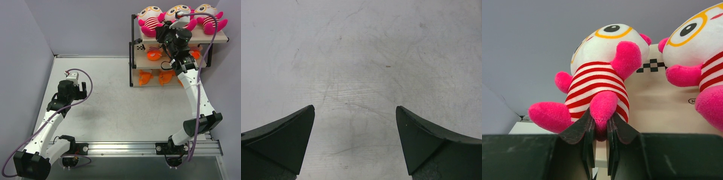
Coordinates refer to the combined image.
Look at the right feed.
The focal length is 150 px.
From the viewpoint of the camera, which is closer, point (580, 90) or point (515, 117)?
point (580, 90)

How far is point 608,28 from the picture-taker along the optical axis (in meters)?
0.205

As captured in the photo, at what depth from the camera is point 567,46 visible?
47.3cm

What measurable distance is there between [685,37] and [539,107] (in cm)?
19.3

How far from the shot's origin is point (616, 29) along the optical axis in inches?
7.80

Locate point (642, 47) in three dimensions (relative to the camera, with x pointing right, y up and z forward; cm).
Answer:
(5.3, 5.4, 19.0)

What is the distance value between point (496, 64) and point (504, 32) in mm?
195

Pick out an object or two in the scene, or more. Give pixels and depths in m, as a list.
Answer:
- top board [659, 97]: 0.211 m
- toy [598, 71]: 0.167 m
- neighbour [696, 45]: 0.173 m

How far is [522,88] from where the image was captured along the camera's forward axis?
70.0 cm

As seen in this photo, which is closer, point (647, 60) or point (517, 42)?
point (647, 60)

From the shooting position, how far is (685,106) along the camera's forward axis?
0.622ft

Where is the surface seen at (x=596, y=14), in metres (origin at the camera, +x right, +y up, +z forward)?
(-0.012, 0.195, 0.381)

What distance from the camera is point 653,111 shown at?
196 mm

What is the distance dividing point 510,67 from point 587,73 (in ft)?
1.896

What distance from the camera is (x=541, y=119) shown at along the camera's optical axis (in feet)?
0.465

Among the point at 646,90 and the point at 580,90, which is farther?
the point at 646,90

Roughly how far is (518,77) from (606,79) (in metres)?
0.616

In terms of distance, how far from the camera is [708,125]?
0.164 m
